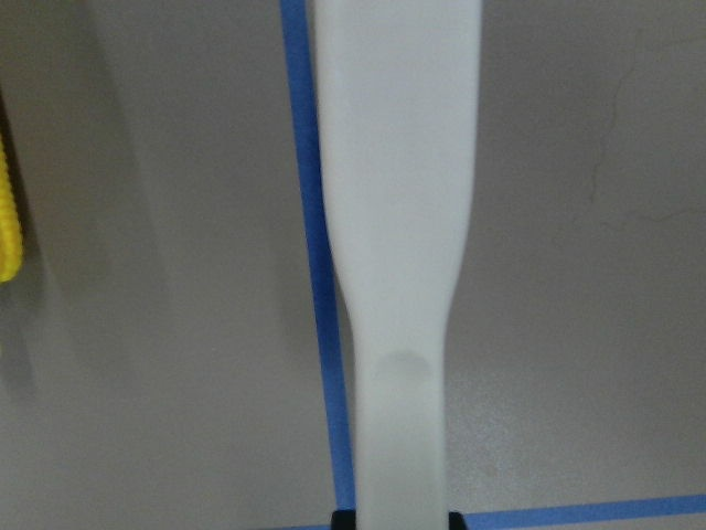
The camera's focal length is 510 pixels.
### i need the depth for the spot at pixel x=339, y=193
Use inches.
About 5.6 inches

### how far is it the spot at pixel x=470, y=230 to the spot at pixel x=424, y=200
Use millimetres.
About 87 millimetres

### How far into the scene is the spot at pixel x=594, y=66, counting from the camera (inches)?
About 8.1 inches

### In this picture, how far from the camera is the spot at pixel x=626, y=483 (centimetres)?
About 24.4 centimetres

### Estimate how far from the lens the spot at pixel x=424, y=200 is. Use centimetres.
About 13.9 centimetres

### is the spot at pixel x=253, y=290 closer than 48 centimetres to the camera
Yes

